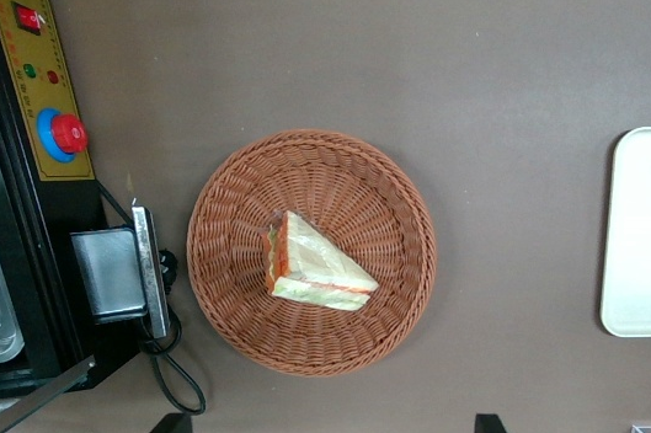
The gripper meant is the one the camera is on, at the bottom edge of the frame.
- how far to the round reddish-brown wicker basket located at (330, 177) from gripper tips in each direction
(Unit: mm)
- 38 millimeters to the left / 90 millimeters up / 434 millimeters forward
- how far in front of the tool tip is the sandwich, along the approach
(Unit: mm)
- 336 millimeters
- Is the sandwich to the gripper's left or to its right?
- left
